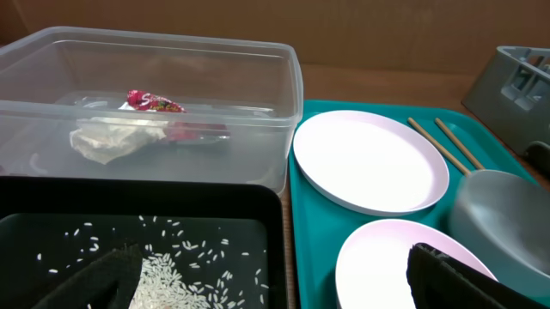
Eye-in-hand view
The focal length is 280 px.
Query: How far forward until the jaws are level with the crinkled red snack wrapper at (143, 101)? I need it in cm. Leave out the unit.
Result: 25.7
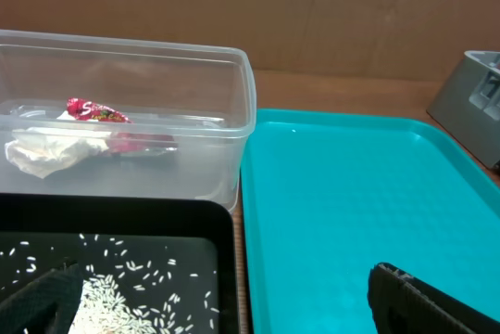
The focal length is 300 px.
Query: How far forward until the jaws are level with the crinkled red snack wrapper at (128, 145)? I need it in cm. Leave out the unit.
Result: 16.0
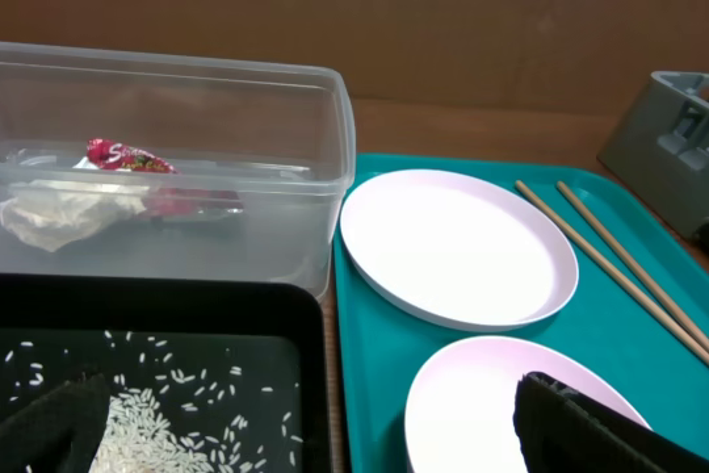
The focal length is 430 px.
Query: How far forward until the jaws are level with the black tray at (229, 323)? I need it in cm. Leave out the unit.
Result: 14.7
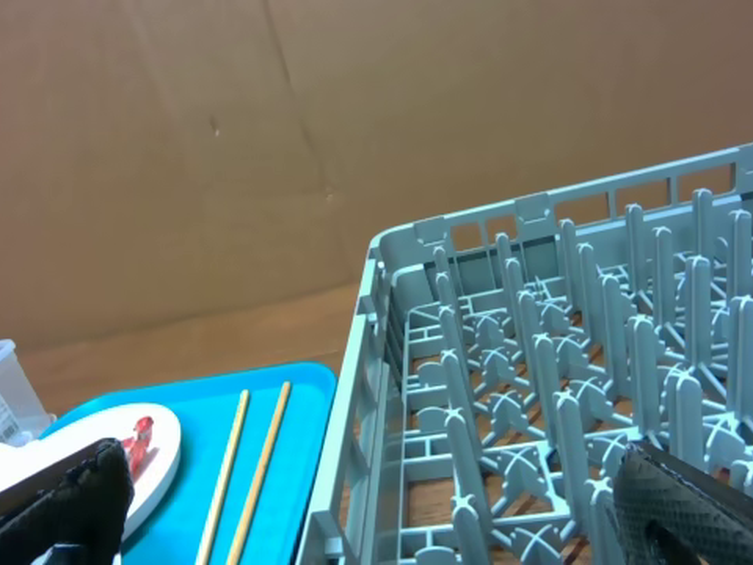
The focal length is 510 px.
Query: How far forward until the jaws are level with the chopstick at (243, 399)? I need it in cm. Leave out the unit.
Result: 30.2
